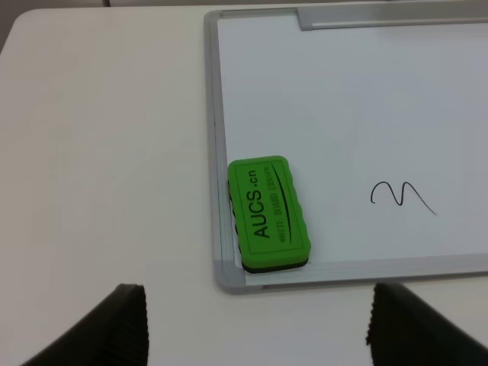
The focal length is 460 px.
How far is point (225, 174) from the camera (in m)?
0.456
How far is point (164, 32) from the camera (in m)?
0.584
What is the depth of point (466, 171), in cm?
46.0
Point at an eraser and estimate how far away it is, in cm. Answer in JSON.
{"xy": [266, 213], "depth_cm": 40.3}
